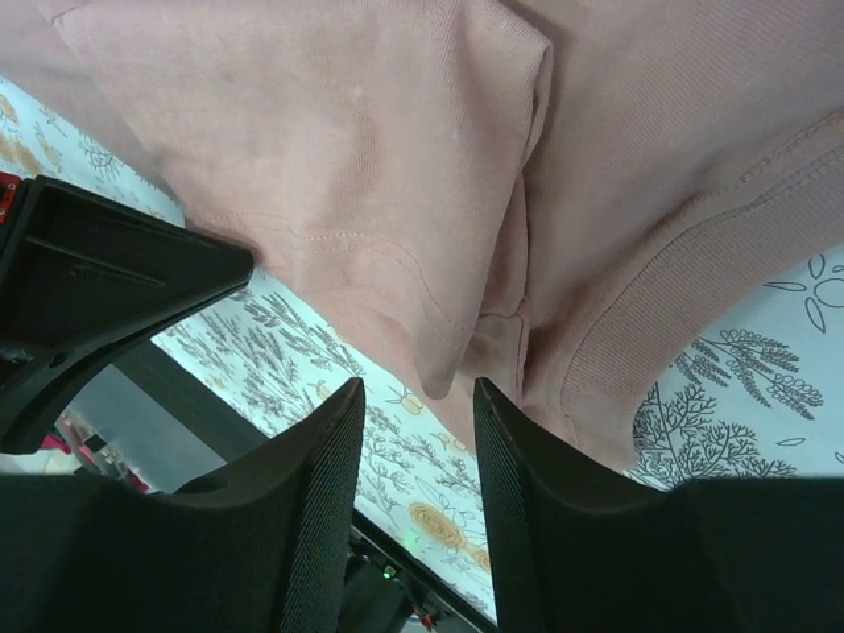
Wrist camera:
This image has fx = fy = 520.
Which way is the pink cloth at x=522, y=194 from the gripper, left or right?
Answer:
Right.
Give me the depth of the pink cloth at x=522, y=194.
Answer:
Approximately 14.1cm.
